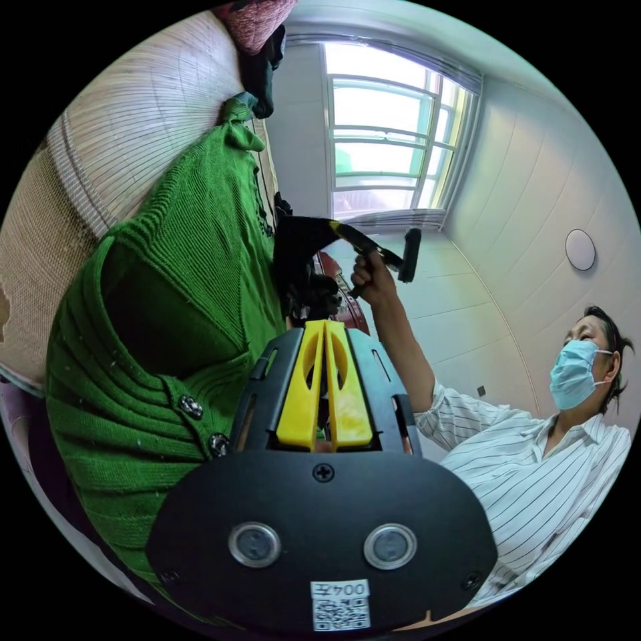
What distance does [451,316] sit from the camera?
2.43m

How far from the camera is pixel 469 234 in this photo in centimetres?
269.9

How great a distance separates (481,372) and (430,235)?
285.3 cm

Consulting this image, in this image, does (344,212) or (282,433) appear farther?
(344,212)

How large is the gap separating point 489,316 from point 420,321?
137.4 centimetres

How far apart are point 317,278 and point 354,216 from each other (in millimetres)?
2653

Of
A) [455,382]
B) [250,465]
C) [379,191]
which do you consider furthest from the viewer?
[379,191]

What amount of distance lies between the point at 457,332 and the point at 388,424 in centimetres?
293.0

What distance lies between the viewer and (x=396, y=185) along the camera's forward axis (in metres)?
2.65

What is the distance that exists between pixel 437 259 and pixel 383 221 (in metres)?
1.24

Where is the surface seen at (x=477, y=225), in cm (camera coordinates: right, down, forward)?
(278.7, -185.5, 241.6)

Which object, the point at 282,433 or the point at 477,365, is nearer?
the point at 282,433

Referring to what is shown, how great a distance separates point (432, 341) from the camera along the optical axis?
2.29 meters

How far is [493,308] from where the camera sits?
8.039 ft

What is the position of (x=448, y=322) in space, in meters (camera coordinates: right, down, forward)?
(1.809, -0.081, 2.394)

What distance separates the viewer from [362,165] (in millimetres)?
2320

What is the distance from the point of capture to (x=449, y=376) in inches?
80.54

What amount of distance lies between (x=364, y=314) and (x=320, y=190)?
207.5 centimetres

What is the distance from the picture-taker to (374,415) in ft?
0.23

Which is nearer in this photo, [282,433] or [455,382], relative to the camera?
[282,433]

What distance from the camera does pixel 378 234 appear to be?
331.0 cm

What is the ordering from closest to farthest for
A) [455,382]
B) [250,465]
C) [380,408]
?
[250,465]
[380,408]
[455,382]

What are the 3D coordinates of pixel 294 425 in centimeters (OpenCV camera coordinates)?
(-1.1, 3.7, 6.5)
